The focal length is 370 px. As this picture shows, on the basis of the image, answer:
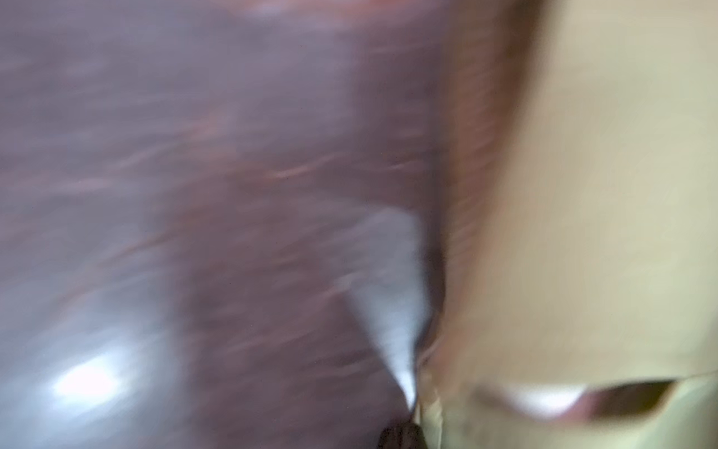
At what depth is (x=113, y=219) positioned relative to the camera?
0.233 feet

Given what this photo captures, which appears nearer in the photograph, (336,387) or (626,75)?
(626,75)

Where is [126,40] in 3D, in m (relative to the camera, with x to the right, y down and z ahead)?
(-0.037, -0.028, 0.066)

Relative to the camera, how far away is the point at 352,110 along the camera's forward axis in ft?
0.248

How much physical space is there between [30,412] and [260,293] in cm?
4.4

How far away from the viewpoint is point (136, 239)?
7.3cm

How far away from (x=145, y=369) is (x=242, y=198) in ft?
0.121

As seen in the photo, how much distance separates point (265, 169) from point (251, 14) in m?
0.025

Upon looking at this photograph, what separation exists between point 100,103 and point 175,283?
3.1cm

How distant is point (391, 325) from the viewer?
0.290ft

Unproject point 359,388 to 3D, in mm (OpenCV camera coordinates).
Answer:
(1, 37, 90)

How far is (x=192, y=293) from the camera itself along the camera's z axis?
0.077 m

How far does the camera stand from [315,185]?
7.7 cm

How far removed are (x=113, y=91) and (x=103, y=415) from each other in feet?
0.187

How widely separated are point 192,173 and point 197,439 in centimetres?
5.3

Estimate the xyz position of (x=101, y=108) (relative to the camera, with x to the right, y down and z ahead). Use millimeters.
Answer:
(-42, -18, 67)

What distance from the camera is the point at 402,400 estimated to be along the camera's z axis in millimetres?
94

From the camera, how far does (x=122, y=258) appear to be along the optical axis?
0.073m

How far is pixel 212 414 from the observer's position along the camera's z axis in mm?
83
